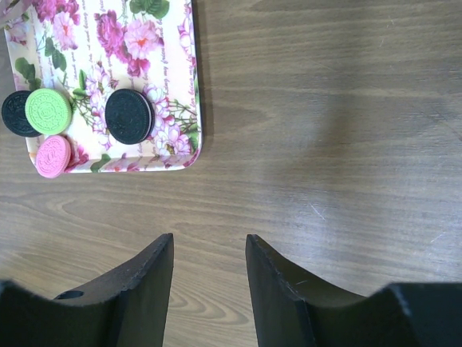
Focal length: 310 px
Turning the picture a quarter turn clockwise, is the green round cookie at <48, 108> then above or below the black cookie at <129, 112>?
Above

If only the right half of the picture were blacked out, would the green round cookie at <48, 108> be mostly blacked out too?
No

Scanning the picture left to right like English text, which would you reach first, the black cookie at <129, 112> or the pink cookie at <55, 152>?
The pink cookie

